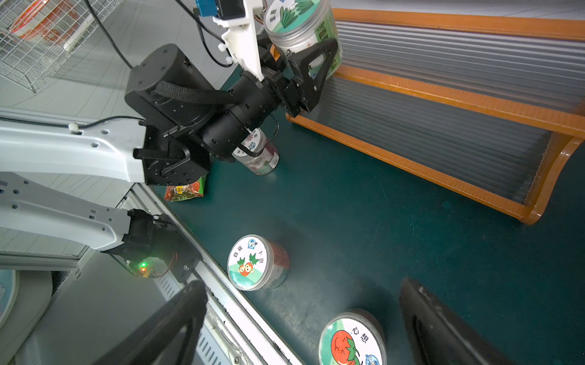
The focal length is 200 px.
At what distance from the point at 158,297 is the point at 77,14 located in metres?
0.58

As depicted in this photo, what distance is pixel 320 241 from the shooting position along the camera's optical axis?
41.2 centimetres

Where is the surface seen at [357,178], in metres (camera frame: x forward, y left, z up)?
(0.439, -0.124, -0.002)

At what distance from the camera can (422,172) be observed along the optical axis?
37.9 centimetres

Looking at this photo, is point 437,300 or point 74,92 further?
point 74,92

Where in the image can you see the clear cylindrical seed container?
(304, 28)

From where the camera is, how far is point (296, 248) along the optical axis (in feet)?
1.39

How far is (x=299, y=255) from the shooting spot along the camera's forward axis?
41.4 cm

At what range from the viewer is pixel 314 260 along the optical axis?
15.80 inches

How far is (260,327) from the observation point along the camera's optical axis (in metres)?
0.39

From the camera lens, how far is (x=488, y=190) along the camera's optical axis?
1.139 feet

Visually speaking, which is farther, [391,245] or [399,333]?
[391,245]

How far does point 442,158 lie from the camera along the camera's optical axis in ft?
1.29

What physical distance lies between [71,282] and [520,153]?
1135mm

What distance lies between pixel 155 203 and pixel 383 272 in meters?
0.64

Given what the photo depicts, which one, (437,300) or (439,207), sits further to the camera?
(439,207)

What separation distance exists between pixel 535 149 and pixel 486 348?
0.46 meters

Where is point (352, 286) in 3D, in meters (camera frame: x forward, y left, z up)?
(0.363, -0.092, -0.180)
